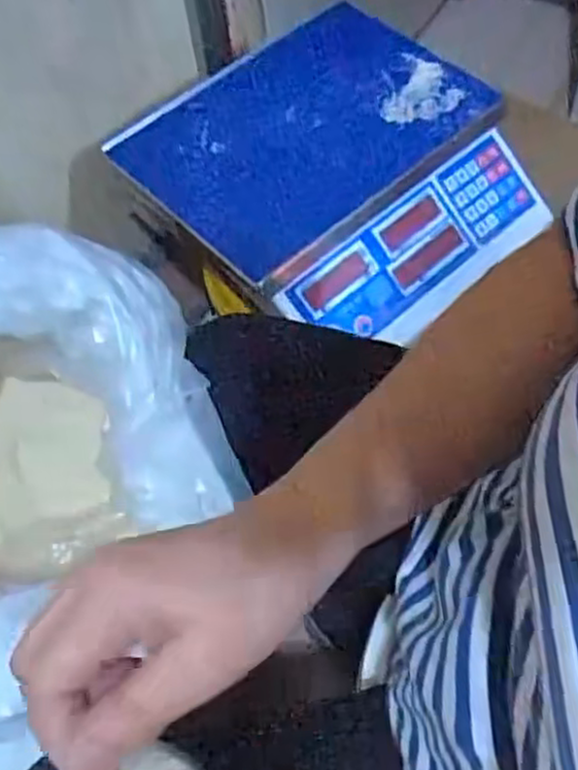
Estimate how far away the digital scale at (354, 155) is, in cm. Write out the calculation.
Endpoints: (232, 63), (443, 311)
Actual span ≈ 30.0 cm
Span in pixels = √((443 - 232)² + (311 - 63)²) = 326 px
Focal length ≈ 730 px
Distance = focal length × actual span / span in pixels = 730 × 30.0 / 326 = 67.2 cm
